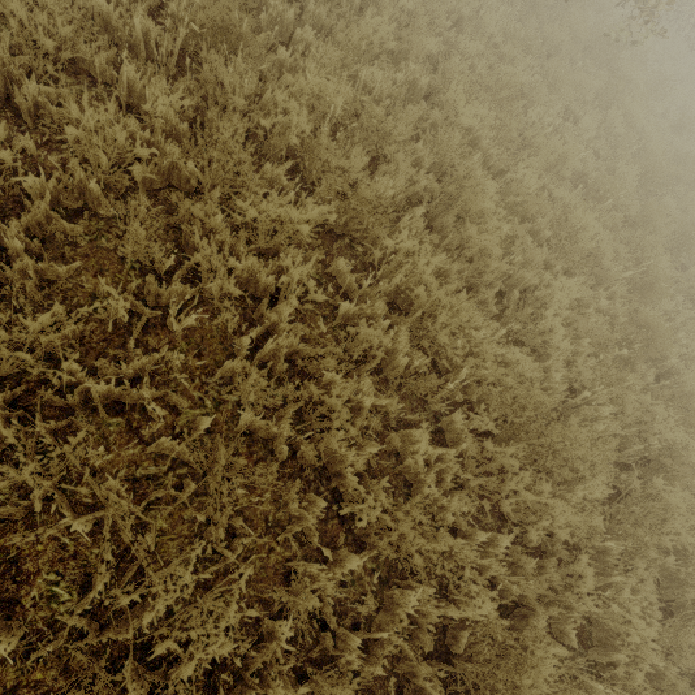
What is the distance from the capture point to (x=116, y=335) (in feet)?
9.47

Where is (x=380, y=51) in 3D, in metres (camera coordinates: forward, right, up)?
(5.27, 0.41, 3.69)

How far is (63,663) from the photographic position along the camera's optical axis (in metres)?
2.18

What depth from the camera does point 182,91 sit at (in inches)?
149

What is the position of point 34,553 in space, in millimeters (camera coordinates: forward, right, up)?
(2280, -1742, -1150)

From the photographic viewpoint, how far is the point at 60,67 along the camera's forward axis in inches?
129

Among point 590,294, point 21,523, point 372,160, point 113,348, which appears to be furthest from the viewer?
point 590,294

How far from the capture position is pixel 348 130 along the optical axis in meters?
4.39

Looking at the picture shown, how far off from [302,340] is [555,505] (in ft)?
8.52

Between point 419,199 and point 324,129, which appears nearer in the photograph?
point 324,129

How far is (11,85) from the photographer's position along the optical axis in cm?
307

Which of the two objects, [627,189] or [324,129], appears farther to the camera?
[627,189]

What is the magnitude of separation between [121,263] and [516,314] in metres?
3.96

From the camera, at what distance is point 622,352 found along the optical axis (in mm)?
5478

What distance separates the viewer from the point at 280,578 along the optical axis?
112 inches

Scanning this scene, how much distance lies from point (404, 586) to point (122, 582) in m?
1.98

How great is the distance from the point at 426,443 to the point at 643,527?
2.66 metres

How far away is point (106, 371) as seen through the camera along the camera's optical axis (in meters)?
2.52

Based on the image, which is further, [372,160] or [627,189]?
[627,189]

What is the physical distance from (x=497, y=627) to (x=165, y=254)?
3795mm

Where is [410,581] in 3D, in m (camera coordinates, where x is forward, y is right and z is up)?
(3.08, 0.47, -1.74)

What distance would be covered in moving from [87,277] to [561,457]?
4.50 metres

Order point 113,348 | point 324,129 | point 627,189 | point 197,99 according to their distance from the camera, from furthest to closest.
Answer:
point 627,189
point 324,129
point 197,99
point 113,348
